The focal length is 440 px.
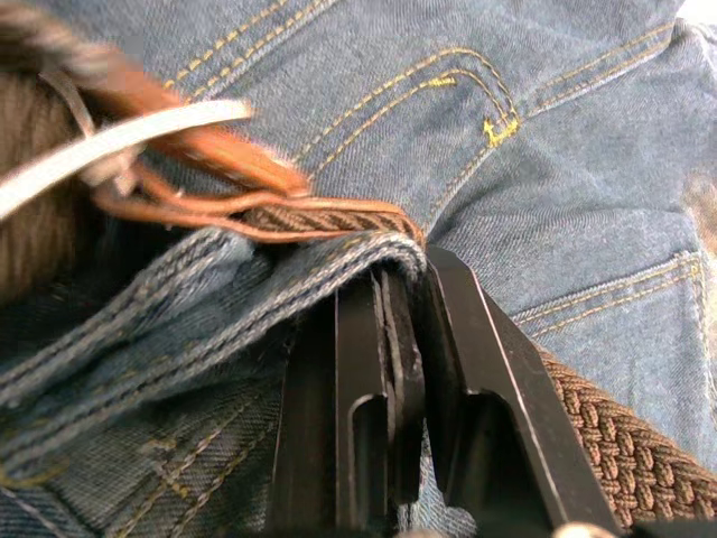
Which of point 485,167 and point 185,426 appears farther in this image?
point 485,167

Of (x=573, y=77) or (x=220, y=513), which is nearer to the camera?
(x=220, y=513)

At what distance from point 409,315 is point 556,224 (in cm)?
7.6

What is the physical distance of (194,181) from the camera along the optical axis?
0.074 m

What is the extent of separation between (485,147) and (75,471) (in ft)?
0.376

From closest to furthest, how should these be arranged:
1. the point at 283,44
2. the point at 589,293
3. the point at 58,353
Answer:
the point at 58,353 → the point at 283,44 → the point at 589,293

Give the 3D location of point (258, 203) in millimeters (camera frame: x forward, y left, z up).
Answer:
(70, 16, 10)

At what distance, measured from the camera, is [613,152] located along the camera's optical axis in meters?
0.150

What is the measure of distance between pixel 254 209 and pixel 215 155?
0.40 inches

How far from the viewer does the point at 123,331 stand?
62mm

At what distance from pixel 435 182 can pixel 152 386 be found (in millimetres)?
78

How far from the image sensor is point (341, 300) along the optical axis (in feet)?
0.214

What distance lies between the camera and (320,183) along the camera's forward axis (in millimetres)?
97

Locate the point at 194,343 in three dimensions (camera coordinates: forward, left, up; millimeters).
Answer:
(64, 24, -11)

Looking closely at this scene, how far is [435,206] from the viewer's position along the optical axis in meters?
0.110

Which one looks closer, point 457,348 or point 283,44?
point 457,348

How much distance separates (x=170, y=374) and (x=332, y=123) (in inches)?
2.51

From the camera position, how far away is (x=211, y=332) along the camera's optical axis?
0.064 meters

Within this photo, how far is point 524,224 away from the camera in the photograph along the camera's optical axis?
122 millimetres

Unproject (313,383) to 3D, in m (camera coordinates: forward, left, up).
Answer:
(0.058, 0.006, -0.016)

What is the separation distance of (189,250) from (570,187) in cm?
12.0

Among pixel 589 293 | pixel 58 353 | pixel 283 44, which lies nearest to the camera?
pixel 58 353

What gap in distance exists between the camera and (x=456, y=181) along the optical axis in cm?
11.3
